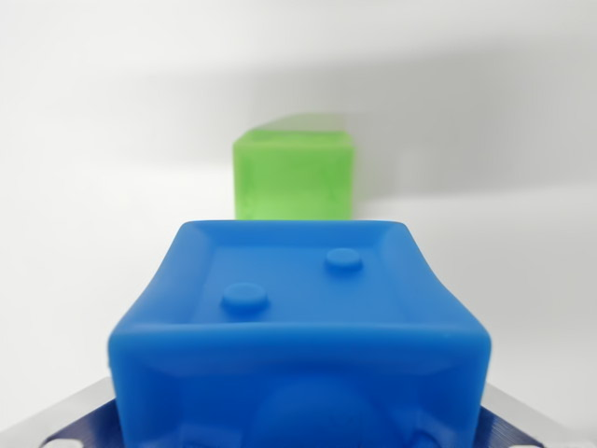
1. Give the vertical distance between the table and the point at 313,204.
Around 50 mm.
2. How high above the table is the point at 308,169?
Around 51 mm.
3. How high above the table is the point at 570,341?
Around 0 mm.
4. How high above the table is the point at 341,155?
Around 52 mm.
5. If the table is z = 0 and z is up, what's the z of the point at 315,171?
Around 51 mm.
